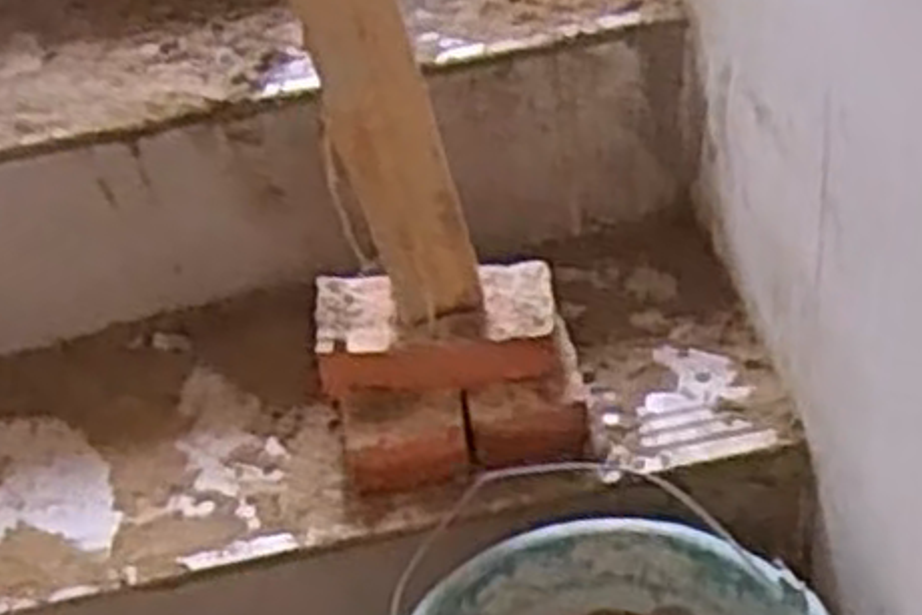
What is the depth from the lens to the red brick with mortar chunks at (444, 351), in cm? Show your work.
Edges: (313, 341), (559, 320)
Real span across the line of sight ≈ 16.7 cm
Apparent span = √((559 - 313)² + (341 - 320)²) = 247 px
Focal length ≈ 1400 px
Distance = focal length × real span / apparent span = 1400 × 16.7 / 247 = 94.7 cm
